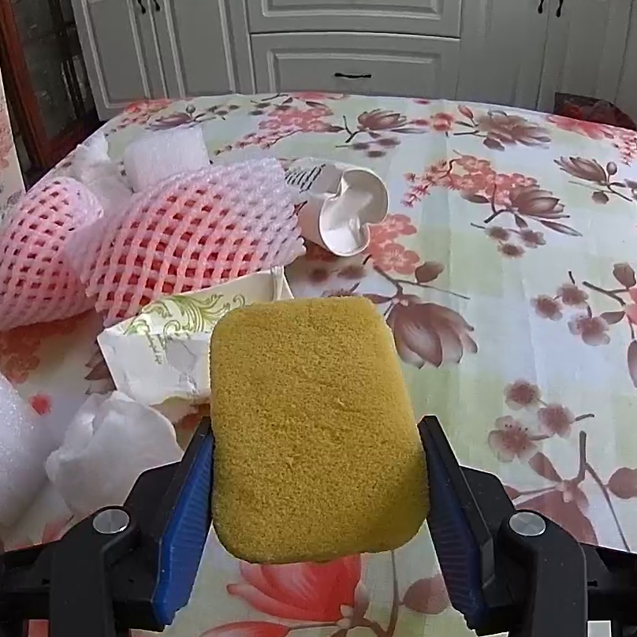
**Look at the crushed paper cup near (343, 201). Is the yellow sponge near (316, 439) closer to the camera than that, or farther?**
closer

**If you use the tissue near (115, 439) as a reference, is the crushed paper cup on the left or the right in the photo?**
right

**Is the tissue to the left or right of the yellow sponge in the image?**
left

**Does moving the tissue to where the crushed paper cup is mean moving it farther from the camera or closer to the camera?**
farther

